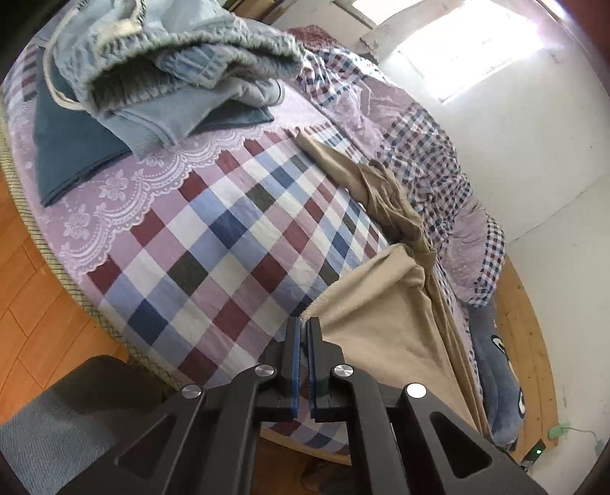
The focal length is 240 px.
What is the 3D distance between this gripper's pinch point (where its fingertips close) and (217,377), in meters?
0.083

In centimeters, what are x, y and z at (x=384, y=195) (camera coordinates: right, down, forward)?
(18.5, -15.1, 47.0)

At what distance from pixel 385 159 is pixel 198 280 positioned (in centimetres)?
74.9

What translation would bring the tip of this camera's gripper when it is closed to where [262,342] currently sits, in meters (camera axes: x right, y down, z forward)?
(-0.029, 0.028, 0.049)

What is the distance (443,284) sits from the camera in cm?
71.1

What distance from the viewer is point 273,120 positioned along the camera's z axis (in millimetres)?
267

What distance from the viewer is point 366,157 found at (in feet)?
2.150

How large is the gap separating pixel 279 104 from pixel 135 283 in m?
0.295

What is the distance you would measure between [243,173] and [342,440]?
0.970ft

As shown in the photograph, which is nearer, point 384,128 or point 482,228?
point 384,128

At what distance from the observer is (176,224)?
157 millimetres

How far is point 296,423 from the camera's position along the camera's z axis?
0.181 meters

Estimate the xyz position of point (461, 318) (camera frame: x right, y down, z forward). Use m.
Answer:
(0.684, 0.225, 0.803)

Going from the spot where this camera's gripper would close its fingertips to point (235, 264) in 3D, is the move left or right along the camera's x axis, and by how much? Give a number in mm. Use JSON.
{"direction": "left", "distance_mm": 49}

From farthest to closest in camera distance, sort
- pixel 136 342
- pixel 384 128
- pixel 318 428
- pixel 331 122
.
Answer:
pixel 384 128
pixel 331 122
pixel 318 428
pixel 136 342

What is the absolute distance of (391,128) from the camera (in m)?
0.741

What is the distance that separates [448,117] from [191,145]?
150.7 centimetres

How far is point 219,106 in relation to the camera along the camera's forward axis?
0.632 ft

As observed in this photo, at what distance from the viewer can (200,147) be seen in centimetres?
18.2

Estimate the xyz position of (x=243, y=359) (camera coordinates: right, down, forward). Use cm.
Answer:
(-4.3, 7.3, 16.8)

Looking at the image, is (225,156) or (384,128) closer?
(225,156)

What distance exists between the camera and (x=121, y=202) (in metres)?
0.134

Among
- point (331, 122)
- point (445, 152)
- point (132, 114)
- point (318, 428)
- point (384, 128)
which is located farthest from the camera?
point (445, 152)

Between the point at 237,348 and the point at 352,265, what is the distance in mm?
159

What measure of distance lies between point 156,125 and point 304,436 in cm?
28.6

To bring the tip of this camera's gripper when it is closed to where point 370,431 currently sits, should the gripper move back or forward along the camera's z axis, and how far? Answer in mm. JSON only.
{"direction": "back", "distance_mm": 79}

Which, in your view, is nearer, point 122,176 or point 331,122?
point 122,176
